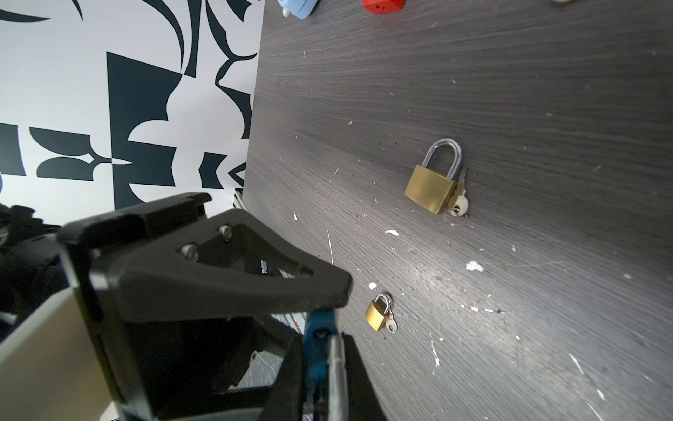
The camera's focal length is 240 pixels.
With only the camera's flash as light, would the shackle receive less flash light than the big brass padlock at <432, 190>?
no

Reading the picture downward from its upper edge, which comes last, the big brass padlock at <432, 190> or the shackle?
the shackle

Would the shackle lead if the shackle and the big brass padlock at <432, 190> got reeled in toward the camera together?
yes

